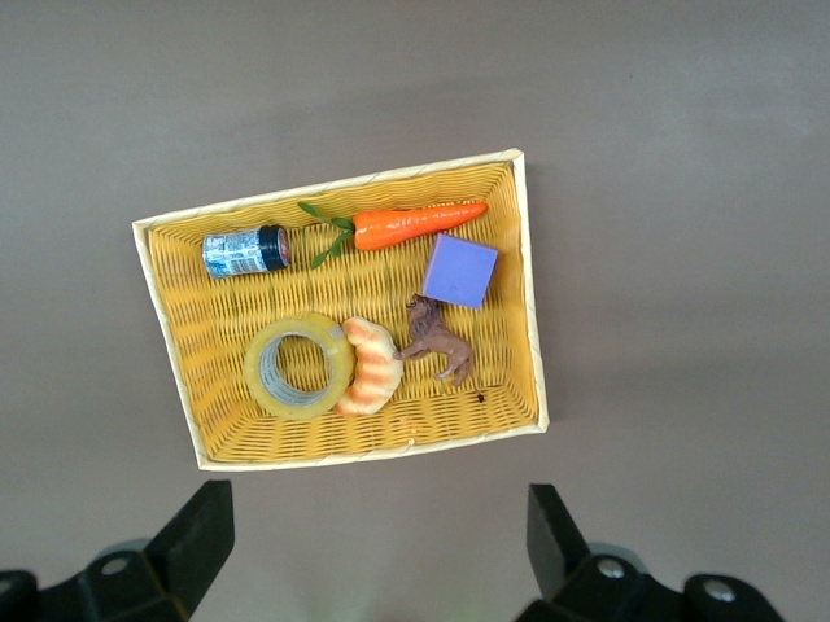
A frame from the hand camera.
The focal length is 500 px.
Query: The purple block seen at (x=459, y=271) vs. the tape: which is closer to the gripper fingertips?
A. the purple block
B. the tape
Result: A
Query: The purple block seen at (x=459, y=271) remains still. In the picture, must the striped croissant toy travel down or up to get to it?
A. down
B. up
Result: B
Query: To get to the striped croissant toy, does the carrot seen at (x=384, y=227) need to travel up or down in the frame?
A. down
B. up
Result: A
